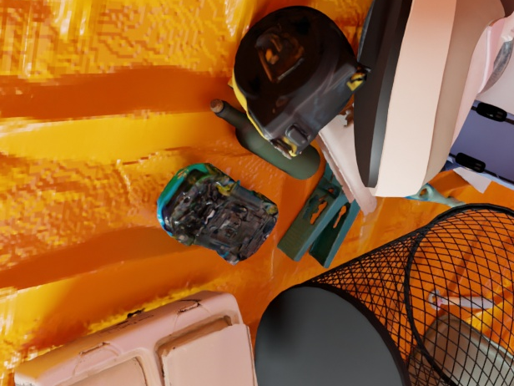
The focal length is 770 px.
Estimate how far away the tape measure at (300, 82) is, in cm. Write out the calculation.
Edge pixels: (337, 26), (249, 119)
Real size parallel to the image plane ≈ 7.1 cm
Apparent size = √((337 − 249)² + (119 − 26)²) = 128 px
Distance = focal length × real size / apparent size = 770 × 7.1 / 128 = 42.7 cm
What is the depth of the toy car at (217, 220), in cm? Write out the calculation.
Edge pixels: (165, 185), (263, 243)
Real size parallel to the image plane ≈ 6.9 cm
Apparent size = √((263 − 165)² + (243 − 185)²) = 114 px
Distance = focal length × real size / apparent size = 770 × 6.9 / 114 = 46.6 cm
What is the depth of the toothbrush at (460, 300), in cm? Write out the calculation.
Edge pixels: (427, 297), (493, 306)
Real size parallel to the image plane ≈ 7.4 cm
Apparent size = √((493 − 427)² + (306 − 297)²) = 67 px
Distance = focal length × real size / apparent size = 770 × 7.4 / 67 = 85.0 cm
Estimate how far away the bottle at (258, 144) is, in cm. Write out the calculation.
Edge pixels: (210, 108), (320, 164)
Real size parallel to the image plane ≈ 7.6 cm
Apparent size = √((320 − 210)² + (164 − 108)²) = 123 px
Distance = focal length × real size / apparent size = 770 × 7.6 / 123 = 47.6 cm
